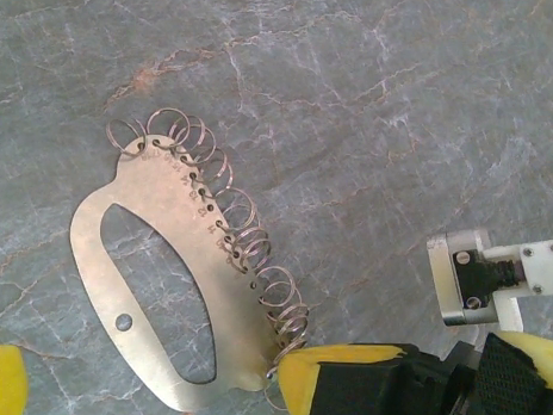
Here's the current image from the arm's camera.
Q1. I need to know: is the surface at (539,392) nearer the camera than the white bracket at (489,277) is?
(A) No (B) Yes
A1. B

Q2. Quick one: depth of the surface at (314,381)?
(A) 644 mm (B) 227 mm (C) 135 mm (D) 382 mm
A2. B

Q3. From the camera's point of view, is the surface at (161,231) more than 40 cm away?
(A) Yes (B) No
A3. B

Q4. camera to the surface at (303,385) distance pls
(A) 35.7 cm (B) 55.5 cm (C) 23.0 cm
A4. C

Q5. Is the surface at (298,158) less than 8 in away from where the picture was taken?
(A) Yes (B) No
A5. B

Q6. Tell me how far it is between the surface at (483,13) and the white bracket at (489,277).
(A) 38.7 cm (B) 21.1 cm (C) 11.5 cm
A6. A

